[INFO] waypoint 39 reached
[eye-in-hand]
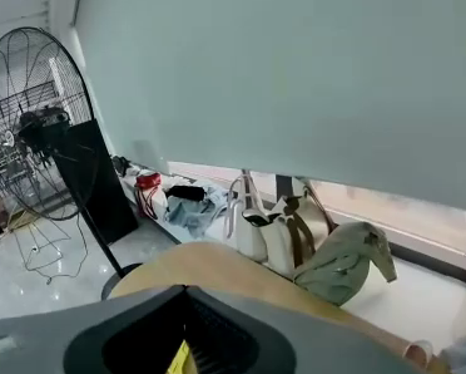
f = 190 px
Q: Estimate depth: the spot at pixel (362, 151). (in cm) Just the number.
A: 50.9
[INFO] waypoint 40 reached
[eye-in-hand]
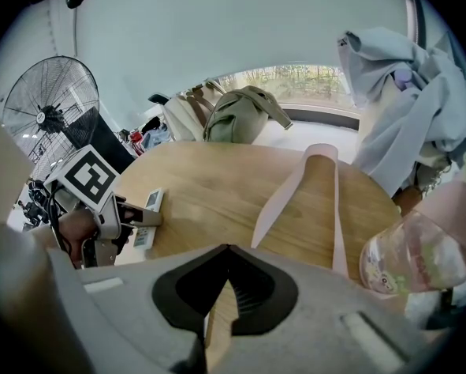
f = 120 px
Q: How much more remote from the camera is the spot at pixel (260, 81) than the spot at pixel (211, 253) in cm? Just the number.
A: 48.5
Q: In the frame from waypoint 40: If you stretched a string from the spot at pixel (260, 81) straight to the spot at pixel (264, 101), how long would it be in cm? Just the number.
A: 46.6
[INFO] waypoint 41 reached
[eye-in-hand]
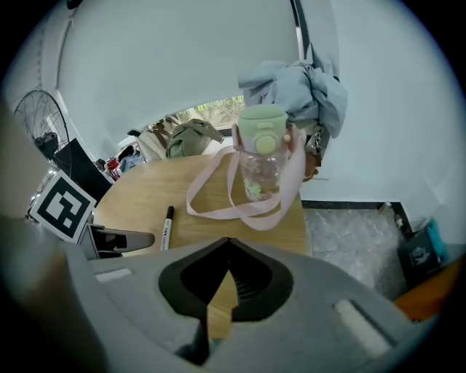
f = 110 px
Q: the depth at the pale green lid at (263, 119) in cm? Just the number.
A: 11.6
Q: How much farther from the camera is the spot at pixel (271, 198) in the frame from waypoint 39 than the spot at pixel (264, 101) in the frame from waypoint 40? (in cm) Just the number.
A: 47.9
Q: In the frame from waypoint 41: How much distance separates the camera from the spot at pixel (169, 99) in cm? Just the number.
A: 53.5
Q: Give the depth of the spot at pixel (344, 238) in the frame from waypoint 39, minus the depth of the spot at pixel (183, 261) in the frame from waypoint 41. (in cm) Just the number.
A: 41.3
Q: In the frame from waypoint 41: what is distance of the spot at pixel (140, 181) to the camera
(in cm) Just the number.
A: 43.4
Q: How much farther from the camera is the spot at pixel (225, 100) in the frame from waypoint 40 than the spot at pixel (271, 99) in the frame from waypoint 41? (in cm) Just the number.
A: 7.7
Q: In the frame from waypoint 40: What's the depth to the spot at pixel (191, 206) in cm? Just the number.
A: 23.3
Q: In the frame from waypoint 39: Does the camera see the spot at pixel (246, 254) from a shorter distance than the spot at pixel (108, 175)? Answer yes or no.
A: yes
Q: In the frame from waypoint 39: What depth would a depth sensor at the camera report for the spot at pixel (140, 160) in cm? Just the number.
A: 157.5
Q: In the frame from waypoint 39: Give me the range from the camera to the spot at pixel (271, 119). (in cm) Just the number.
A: 64.4
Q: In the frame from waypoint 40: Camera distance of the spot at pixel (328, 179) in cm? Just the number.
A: 18.5
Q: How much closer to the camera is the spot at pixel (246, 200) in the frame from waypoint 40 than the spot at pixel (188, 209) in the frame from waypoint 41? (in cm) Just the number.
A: 4.2
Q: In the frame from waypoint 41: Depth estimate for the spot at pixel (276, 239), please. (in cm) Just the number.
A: 17.6
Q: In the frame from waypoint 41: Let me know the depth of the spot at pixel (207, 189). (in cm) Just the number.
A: 30.2
